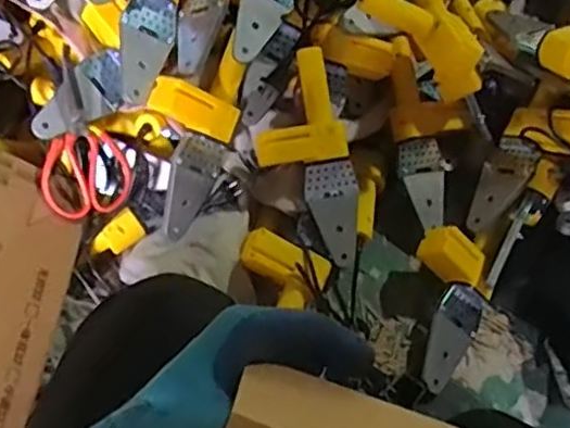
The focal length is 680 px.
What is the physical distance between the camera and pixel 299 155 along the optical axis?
861 mm

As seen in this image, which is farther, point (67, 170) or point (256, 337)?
point (67, 170)

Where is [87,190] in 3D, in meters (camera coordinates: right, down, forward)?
(-0.246, -0.029, 0.848)

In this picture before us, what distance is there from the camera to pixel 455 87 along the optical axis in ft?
2.797

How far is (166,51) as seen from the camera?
85.7cm

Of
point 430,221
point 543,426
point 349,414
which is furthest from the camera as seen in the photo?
point 430,221

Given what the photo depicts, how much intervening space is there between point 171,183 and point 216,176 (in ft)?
0.211

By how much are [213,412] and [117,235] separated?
684 millimetres

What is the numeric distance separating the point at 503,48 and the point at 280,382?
86.8 cm

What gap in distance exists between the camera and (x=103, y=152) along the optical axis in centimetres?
87.9

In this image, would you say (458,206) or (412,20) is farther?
(458,206)

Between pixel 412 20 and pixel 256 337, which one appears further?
pixel 412 20

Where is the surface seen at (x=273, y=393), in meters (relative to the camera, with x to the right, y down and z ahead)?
(-0.004, 0.063, 0.239)

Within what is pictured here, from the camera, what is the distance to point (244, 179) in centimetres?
91.9

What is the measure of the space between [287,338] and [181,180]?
2.071 feet

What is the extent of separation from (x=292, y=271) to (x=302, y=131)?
0.576ft

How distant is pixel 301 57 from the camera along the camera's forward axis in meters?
0.866

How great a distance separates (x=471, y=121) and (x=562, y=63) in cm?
14.5

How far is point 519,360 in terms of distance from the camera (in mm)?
871

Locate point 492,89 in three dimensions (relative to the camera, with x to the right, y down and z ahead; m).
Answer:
(0.304, -0.182, 0.986)

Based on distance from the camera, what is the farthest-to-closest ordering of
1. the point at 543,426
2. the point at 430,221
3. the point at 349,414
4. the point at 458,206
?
the point at 458,206 → the point at 430,221 → the point at 543,426 → the point at 349,414

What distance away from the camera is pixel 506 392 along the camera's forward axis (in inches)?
33.28

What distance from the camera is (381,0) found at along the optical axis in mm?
832
